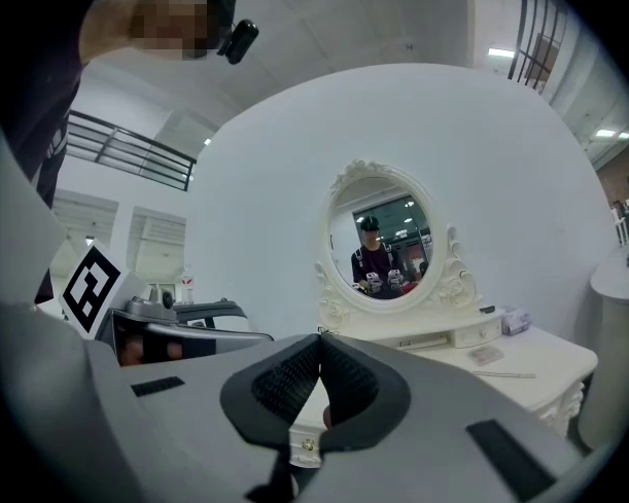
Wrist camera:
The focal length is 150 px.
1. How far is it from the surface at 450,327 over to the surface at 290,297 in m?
approx. 0.73 m
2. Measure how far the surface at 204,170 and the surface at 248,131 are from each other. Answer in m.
approx. 1.01 m
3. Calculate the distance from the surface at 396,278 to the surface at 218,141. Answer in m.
approx. 2.75 m
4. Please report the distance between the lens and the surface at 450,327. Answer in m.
approx. 0.35 m
